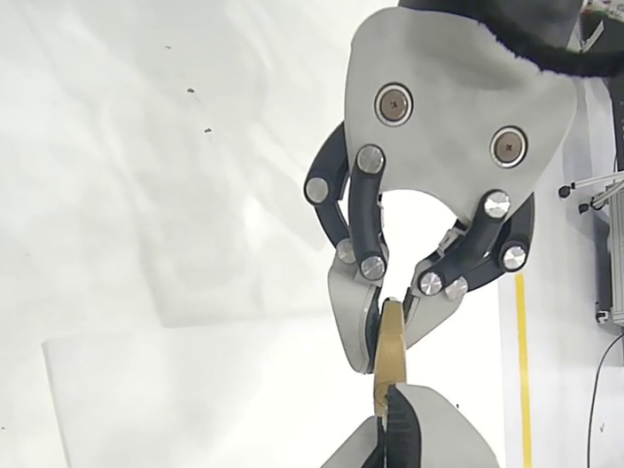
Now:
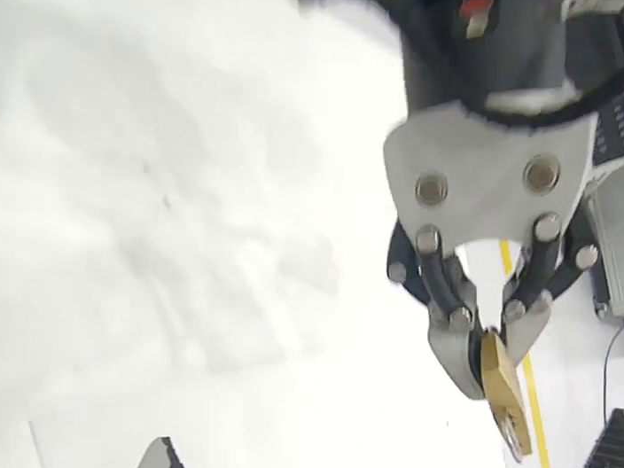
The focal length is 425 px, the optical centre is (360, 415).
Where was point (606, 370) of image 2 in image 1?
[598, 377]
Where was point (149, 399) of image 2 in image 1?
[162, 340]
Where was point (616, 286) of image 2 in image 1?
[620, 294]
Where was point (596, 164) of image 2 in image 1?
[619, 168]
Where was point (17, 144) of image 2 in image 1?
[49, 39]
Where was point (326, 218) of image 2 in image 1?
hidden
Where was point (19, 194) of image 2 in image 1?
[44, 95]
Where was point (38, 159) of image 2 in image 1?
[70, 59]
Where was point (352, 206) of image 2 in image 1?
hidden
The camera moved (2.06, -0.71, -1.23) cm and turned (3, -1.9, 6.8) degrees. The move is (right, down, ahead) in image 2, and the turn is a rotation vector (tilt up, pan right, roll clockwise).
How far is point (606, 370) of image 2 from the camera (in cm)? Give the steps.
Match in image 1: (598, 377)
Lens distortion: small
Corrected for the turn = (598, 377) rotated by (-3, 1.9, -6.8) degrees = (611, 370)
Parallax in x = 611 − 606 = 5 px, too small to triangulate
Estimated depth ≈ 295.7 cm
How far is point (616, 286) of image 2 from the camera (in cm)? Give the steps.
Match in image 1: (620, 294)
Lens distortion: small
Corrected for the turn = (620, 294) rotated by (-3, 1.9, -6.8) degrees = (620, 285)
Parallax in x = 620 − 616 = 4 px, too small to triangulate
Estimated depth ≈ 290.8 cm
